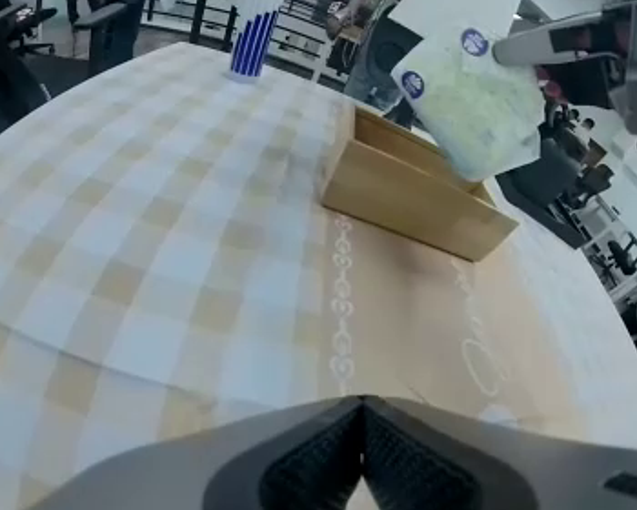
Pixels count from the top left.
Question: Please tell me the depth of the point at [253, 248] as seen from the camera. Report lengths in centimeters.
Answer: 23.3 centimeters.

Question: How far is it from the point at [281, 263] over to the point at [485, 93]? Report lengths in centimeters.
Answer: 23.7 centimeters.

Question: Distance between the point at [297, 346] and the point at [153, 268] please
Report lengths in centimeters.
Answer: 11.8 centimeters.

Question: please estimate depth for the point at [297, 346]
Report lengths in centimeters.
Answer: 18.8 centimeters.

